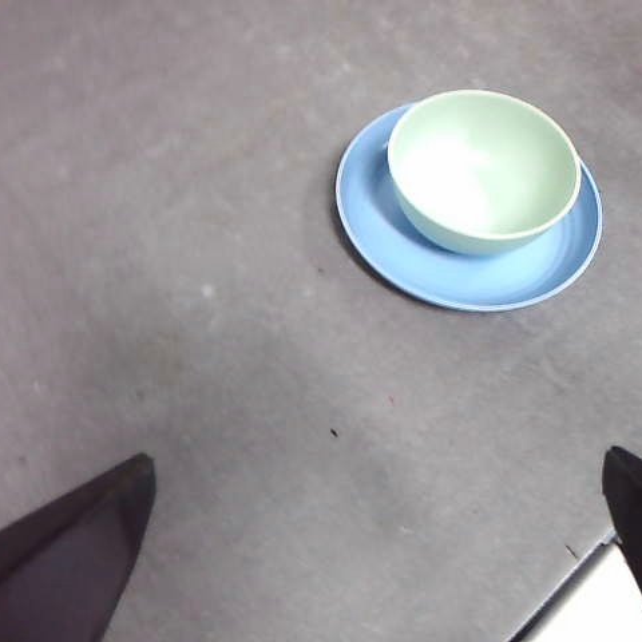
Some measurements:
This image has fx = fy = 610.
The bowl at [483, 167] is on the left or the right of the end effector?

Right, I think.

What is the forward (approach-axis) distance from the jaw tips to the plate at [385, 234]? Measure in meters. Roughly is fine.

The plate at [385, 234]: 0.34 meters.

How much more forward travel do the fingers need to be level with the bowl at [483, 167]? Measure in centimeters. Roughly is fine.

40 centimeters from the fingertips.

